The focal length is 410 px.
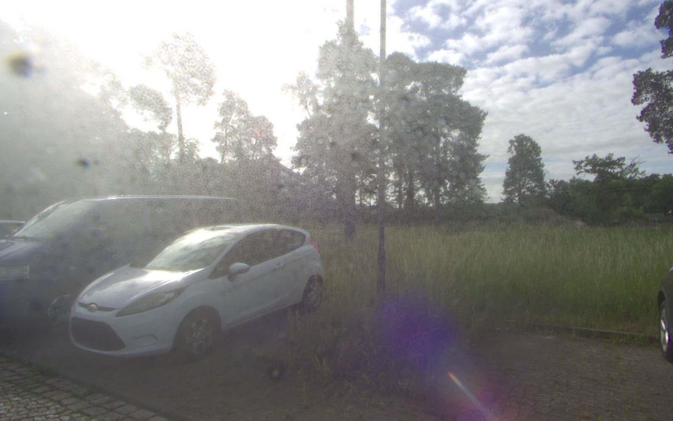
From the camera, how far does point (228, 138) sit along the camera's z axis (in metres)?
66.6

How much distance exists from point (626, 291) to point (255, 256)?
18.6 ft

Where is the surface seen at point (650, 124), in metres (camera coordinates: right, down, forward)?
(29.14, -7.67, 38.54)

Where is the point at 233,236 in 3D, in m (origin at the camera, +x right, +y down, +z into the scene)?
(-1.41, 0.34, 5.67)

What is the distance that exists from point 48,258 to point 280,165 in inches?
2292

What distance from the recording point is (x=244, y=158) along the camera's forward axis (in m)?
66.1

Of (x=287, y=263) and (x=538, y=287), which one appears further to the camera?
(x=538, y=287)

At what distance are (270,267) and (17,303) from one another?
324 cm

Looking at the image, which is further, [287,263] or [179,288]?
[287,263]

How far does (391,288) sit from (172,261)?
288 centimetres

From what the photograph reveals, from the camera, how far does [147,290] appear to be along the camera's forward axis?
4510mm

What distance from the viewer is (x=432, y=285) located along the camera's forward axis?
16.5 ft

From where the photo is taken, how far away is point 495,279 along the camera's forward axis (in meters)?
6.89

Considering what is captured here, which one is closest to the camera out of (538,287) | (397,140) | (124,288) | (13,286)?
(124,288)

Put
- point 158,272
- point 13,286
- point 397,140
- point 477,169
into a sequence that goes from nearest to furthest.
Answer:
point 158,272 < point 13,286 < point 477,169 < point 397,140

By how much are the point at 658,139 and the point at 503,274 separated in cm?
4024

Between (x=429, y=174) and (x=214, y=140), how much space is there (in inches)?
1386

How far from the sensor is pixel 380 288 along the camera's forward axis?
17.6ft

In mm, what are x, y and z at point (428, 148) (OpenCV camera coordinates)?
(10173, -6590, 45788)

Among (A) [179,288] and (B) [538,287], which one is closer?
(A) [179,288]

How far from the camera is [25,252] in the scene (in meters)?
5.47

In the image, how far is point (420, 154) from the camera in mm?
45305

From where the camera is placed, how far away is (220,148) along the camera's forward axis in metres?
66.8
